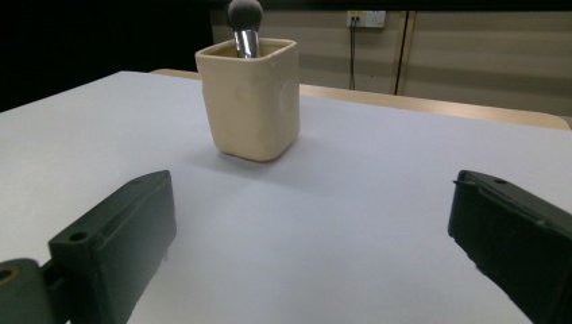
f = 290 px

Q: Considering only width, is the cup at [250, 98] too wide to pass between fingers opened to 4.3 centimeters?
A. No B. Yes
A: B.
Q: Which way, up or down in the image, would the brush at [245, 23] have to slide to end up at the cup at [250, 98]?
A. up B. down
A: B.
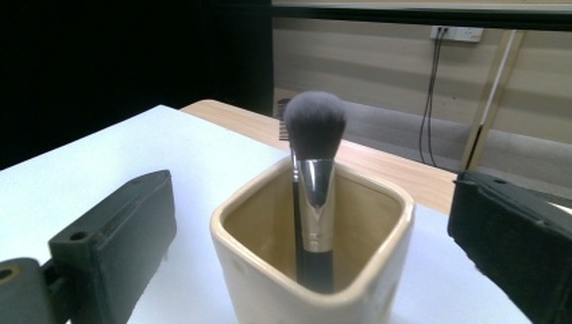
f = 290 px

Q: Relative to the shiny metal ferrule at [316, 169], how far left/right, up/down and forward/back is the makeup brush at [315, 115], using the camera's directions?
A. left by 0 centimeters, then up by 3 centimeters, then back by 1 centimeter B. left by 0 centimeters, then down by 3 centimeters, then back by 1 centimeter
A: A.
